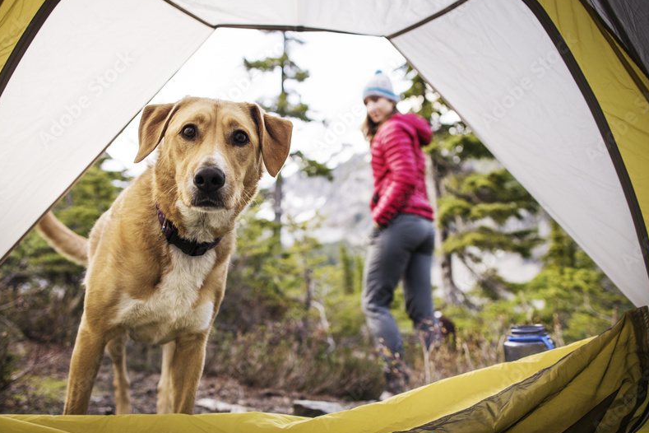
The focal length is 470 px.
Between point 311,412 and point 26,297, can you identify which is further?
point 26,297

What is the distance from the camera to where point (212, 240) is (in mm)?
2253

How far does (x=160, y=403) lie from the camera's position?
2.55 meters

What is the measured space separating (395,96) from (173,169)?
6.95 ft

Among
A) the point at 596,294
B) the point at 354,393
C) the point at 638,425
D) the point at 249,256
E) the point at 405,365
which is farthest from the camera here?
the point at 596,294

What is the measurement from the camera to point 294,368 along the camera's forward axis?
421 cm

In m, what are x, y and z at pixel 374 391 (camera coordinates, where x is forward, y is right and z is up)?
(4.25, 0.46, -1.61)

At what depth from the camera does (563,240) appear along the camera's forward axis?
782cm

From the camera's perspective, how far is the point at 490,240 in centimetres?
763

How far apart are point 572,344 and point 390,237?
1.52m

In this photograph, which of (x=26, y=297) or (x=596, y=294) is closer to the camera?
(x=26, y=297)

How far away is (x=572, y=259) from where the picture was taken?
7823 mm

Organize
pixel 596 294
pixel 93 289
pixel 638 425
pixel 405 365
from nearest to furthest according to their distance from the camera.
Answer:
pixel 638 425, pixel 93 289, pixel 405 365, pixel 596 294

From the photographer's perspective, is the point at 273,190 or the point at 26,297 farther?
the point at 273,190

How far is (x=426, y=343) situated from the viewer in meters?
3.89

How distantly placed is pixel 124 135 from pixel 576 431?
2589 mm

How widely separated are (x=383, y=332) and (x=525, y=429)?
5.79ft

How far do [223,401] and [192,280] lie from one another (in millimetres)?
2009

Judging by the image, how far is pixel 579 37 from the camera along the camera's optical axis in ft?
6.73

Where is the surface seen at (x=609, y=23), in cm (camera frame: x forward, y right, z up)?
(185, 108, 73)

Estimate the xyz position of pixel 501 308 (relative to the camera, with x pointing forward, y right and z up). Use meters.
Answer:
(6.78, 2.54, -1.33)

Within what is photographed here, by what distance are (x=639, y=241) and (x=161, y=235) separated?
6.91ft

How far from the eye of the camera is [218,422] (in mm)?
2008
